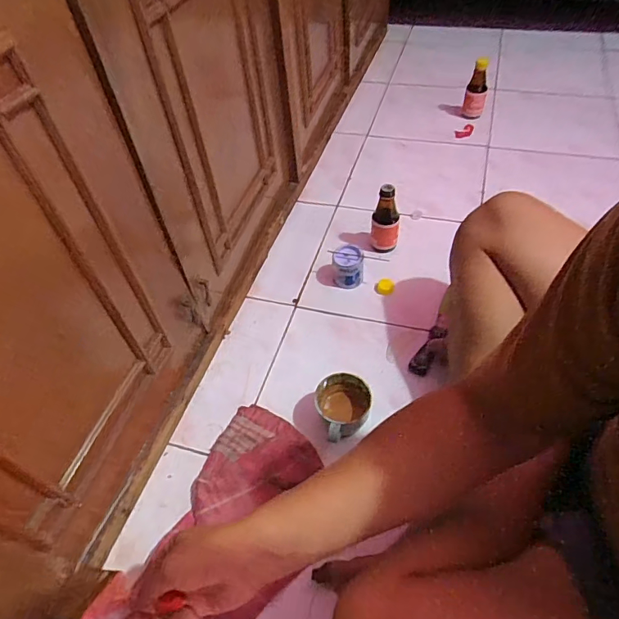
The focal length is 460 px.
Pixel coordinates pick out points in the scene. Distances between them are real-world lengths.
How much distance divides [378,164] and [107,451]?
87.0 cm

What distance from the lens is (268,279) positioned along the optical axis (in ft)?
2.952

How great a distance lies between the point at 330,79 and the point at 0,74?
1.010m

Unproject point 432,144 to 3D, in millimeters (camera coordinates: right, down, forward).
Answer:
(319, -427, 1204)

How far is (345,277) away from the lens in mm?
855

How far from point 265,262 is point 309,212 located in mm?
181

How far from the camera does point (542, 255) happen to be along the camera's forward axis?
62.6 cm

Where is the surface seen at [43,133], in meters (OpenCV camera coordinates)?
(-0.238, -0.157, 0.416)

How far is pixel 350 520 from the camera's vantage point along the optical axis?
0.410 meters

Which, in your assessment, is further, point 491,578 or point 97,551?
point 97,551

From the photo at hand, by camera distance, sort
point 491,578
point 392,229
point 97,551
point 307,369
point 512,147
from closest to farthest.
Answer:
1. point 491,578
2. point 97,551
3. point 307,369
4. point 392,229
5. point 512,147

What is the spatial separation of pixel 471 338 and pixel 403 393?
0.430ft

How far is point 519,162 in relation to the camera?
1155 mm

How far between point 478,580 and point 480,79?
1183 mm

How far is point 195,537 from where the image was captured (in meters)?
0.415

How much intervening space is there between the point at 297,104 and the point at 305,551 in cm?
87.1

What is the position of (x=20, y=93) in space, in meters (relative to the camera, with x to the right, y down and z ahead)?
(-0.237, -0.177, 0.382)

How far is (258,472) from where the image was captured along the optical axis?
63.9cm

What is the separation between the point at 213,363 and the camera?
0.790m

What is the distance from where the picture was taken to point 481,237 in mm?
660

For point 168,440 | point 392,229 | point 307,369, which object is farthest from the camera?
point 392,229

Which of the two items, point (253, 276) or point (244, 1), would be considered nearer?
point (244, 1)

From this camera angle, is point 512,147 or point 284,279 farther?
point 512,147
